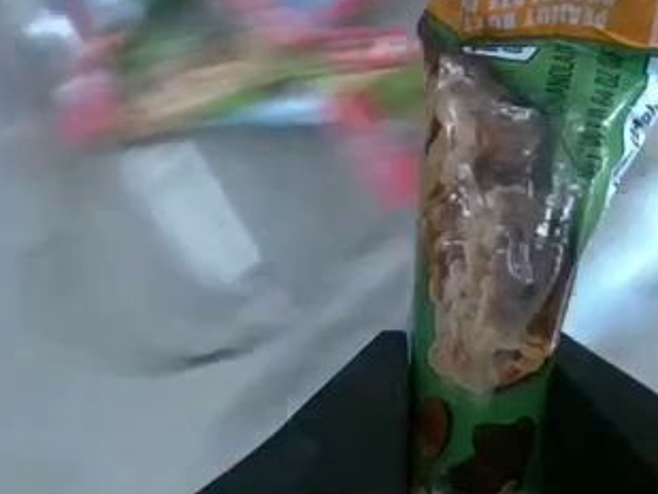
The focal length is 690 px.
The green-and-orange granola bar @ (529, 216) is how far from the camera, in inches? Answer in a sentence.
Along the camera's viewing axis, the green-and-orange granola bar @ (529, 216) is 3.2 in out.
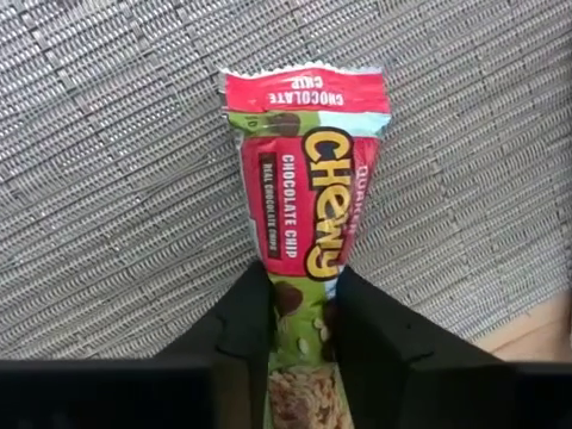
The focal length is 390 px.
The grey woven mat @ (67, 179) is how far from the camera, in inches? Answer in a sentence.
Along the camera's viewing axis, the grey woven mat @ (67, 179) is 3.2 in out.
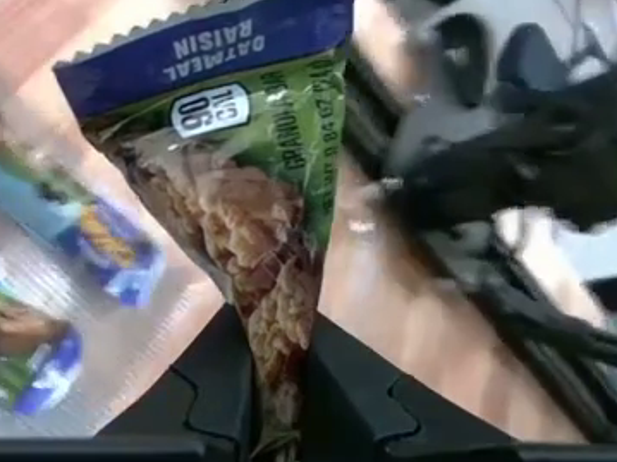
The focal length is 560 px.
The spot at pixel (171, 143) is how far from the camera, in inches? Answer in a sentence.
Along the camera's viewing axis, the spot at pixel (171, 143) is 3.2 in out.
